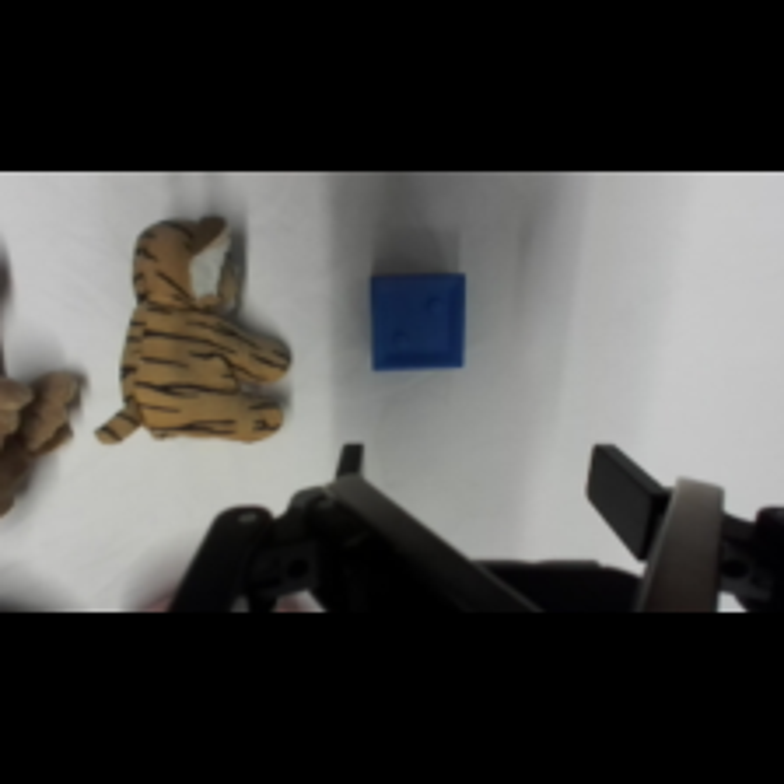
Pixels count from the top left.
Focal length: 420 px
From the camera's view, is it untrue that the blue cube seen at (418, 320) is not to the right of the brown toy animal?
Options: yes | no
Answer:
yes
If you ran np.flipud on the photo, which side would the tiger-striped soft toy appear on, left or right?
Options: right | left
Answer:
left
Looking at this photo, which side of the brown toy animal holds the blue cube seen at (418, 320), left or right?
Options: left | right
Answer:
right
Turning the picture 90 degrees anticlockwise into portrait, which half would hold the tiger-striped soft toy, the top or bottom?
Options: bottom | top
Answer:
bottom
